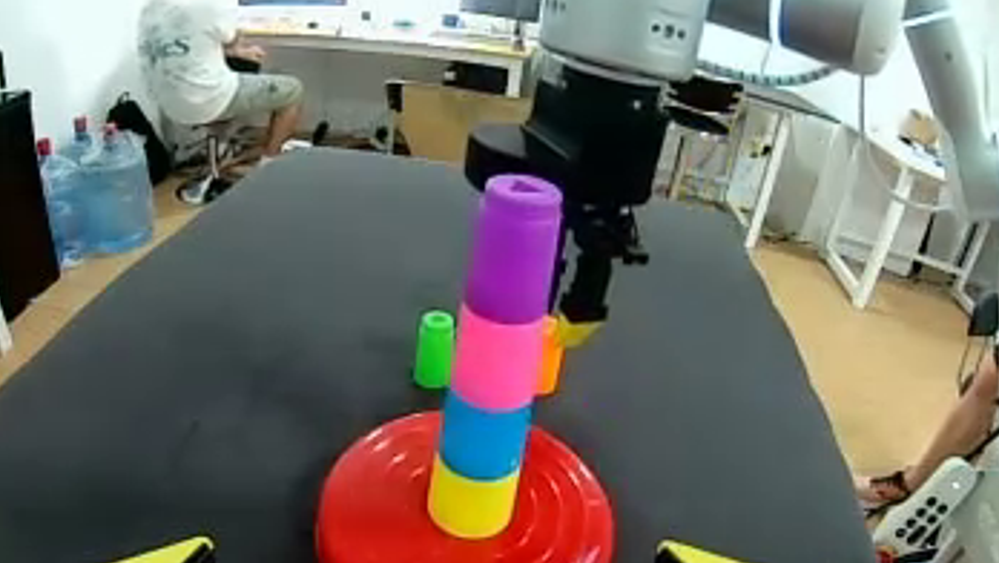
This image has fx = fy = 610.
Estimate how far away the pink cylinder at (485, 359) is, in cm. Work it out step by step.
True size ≈ 3.8 cm
Opposite edges: (453, 354), (538, 368)
Apparent size = √((538 − 453)² + (368 − 354)²) = 86 px
Depth = focal length × true size ÷ apparent size = 610 × 3.8 ÷ 86 = 27.0 cm
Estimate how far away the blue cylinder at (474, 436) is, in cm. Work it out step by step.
True size ≈ 4.1 cm
Opposite edges: (440, 432), (525, 444)
Apparent size = √((525 − 440)² + (444 − 432)²) = 86 px
Depth = focal length × true size ÷ apparent size = 610 × 4.1 ÷ 86 = 29.1 cm
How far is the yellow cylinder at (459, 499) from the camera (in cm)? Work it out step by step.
True size ≈ 4.3 cm
Opposite edges: (430, 494), (512, 509)
Apparent size = √((512 − 430)² + (509 − 494)²) = 83 px
Depth = focal length × true size ÷ apparent size = 610 × 4.3 ÷ 83 = 31.6 cm
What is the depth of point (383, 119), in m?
3.09
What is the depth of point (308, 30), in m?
2.29
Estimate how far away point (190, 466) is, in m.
0.36
